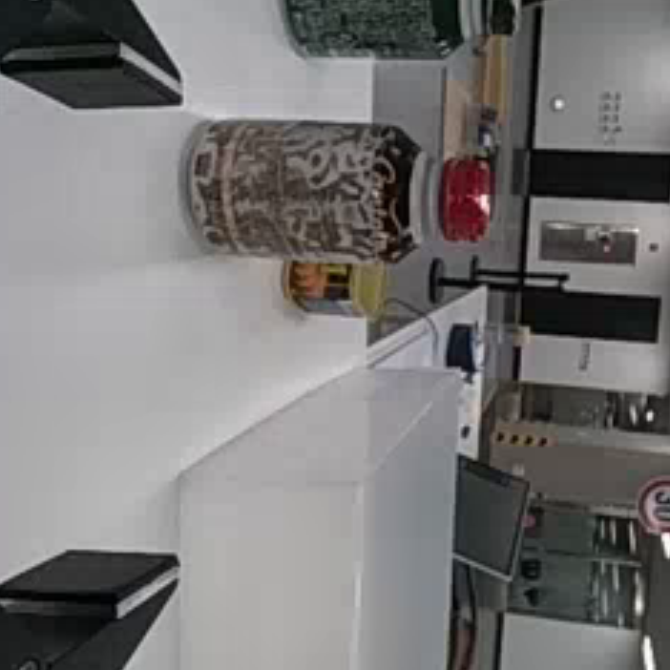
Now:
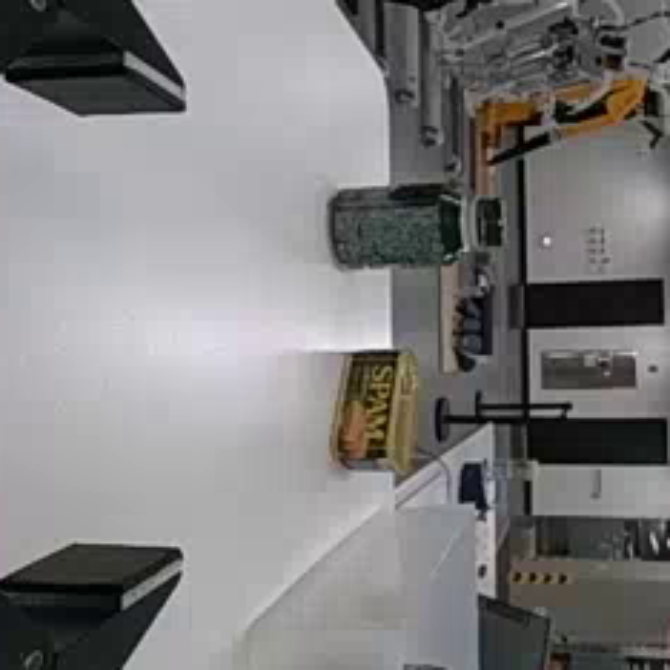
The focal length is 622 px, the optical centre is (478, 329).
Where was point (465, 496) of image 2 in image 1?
[452, 358]
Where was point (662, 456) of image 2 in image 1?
[652, 334]
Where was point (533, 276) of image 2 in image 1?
[541, 141]
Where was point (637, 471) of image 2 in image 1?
[625, 346]
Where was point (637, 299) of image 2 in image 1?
[645, 173]
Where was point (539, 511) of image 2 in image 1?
[526, 377]
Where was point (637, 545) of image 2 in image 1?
[616, 416]
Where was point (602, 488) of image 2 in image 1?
[590, 360]
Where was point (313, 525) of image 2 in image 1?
[258, 373]
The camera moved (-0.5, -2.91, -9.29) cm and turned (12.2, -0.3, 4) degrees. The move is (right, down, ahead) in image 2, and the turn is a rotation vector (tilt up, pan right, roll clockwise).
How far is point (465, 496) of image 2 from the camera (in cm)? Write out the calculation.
In image 1: (452, 358)
Lens distortion: small
Without the rotation = (452, 358) rotated by (-12.2, 0.3, -4) degrees = (461, 496)
Parallax in x = 461 − 465 = -4 px, too small to triangulate
Estimated depth ≈ 151.5 cm
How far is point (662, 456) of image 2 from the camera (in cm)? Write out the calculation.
In image 1: (652, 334)
Lens distortion: small
Without the rotation = (652, 334) rotated by (-12.2, 0.3, -4) degrees = (664, 456)
Parallax in x = 664 − 662 = 2 px, too small to triangulate
Estimated depth ≈ 1034.4 cm
